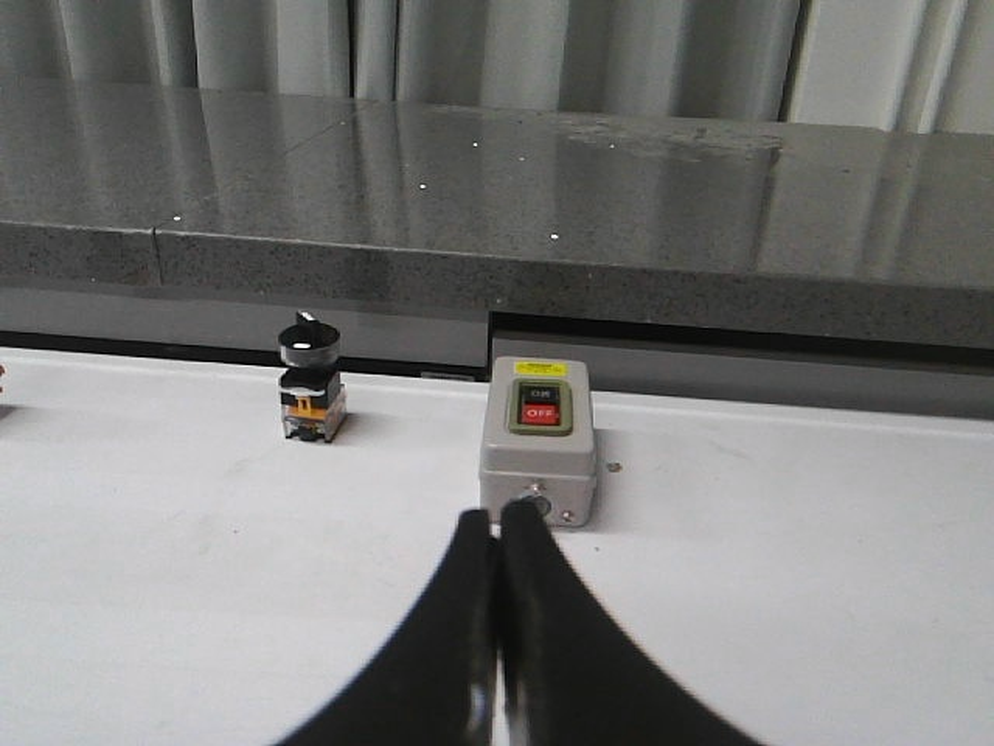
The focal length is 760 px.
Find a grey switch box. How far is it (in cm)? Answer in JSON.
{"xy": [539, 449], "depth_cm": 37.7}
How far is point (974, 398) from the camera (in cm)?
51.7
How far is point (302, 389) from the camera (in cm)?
44.2
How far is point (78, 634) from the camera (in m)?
0.324
